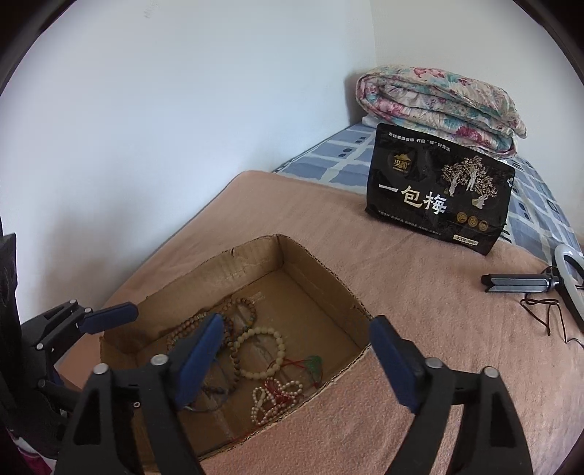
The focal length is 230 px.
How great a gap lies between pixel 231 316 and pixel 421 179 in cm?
32.1

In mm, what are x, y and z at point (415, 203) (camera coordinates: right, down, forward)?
(183, -76, 295)

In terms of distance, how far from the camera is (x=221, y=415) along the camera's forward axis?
6.80 inches

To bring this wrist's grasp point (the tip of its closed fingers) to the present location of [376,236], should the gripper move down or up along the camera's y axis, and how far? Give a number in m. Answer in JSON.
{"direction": "up", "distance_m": 0.062}

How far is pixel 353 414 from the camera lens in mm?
167

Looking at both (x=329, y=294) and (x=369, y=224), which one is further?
(x=369, y=224)

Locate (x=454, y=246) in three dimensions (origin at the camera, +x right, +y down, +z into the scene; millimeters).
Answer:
(258, -11, 293)

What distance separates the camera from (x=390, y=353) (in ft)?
0.271

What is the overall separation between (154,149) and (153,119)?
0.181ft

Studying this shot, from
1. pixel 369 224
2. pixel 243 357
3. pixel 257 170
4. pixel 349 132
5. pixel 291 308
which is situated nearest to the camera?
pixel 243 357

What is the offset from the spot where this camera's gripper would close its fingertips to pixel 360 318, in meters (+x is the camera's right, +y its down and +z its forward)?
(0.058, 0.021, 0.058)

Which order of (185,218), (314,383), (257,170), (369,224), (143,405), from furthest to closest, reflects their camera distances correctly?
(257,170)
(185,218)
(369,224)
(314,383)
(143,405)

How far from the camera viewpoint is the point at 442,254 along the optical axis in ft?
0.942

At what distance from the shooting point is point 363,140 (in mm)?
700

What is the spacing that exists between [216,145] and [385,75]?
708 mm

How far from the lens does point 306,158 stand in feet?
2.000

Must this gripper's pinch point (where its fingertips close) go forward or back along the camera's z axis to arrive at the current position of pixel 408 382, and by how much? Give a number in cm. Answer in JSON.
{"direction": "back", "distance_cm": 6.4}

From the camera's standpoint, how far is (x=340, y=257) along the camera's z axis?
30.8cm

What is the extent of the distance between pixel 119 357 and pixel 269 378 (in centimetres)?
18.5

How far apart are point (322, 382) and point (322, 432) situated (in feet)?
0.168

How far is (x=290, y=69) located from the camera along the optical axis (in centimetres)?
47.3

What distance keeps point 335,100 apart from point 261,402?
0.932 m

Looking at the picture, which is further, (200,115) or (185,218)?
(185,218)

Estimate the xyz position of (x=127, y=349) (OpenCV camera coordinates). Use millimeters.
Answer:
(-209, 120, 207)

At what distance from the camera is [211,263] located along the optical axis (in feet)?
0.799

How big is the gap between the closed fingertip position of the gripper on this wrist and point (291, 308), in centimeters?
12.8
